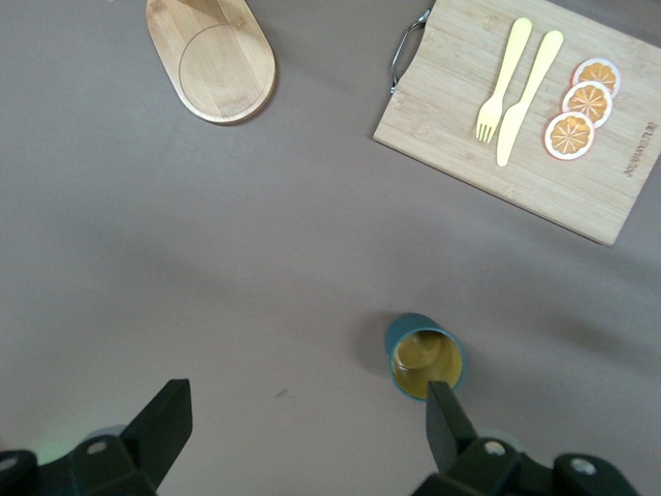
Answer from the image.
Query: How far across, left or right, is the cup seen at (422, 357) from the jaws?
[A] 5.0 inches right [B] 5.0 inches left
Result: A
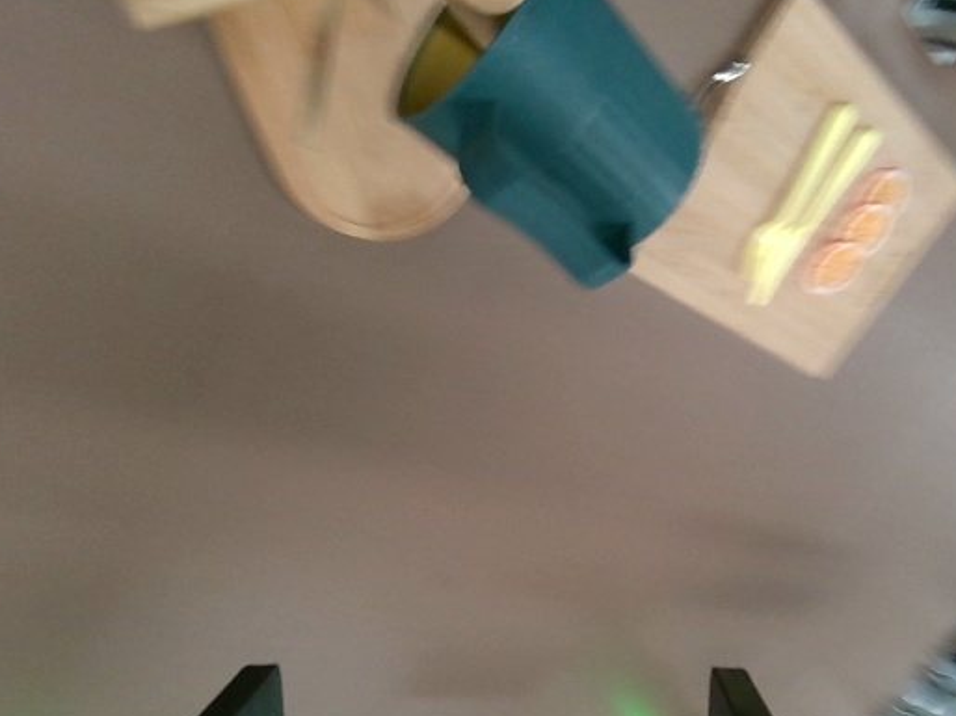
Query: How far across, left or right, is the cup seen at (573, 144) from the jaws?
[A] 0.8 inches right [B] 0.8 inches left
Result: A
